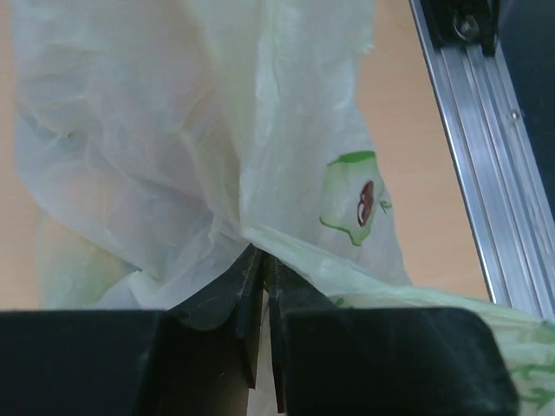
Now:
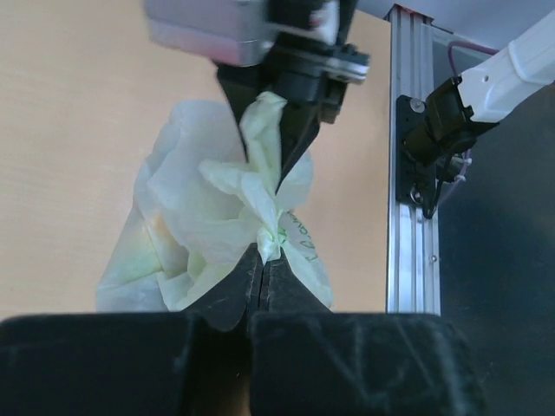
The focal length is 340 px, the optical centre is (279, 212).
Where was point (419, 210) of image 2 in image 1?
[474, 48]
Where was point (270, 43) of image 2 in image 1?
moved
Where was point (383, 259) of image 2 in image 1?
[442, 141]
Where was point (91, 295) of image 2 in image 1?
hidden
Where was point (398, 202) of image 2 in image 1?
[438, 49]
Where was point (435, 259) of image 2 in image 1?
[517, 115]
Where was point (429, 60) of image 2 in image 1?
out of view
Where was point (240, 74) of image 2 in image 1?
moved
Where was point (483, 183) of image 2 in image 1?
out of view
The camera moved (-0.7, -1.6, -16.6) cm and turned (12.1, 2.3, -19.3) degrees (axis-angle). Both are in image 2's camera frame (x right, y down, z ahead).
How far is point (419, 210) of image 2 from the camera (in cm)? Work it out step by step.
Match in image 1: (474, 48)
Lens distortion: small
With the camera's turn undone = (474, 48) rotated by (-12.1, -2.3, 19.3) degrees = (475, 195)
Parallax in x = 475 − 419 = 56 px
Pixels from centre = 475 − 279 = 196 px
Depth = (focal length × move right − pixels from centre × move ahead) ÷ parallax = (340 × (-0.7) − 196 × (-16.6)) ÷ 56 = (-238 − (-3253.6)) ÷ 56 = 3015.6 ÷ 56 = 53.9 cm
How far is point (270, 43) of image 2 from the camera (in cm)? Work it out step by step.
Match in image 1: it moved, so can't triangulate
Depth ≈ 11.5 cm
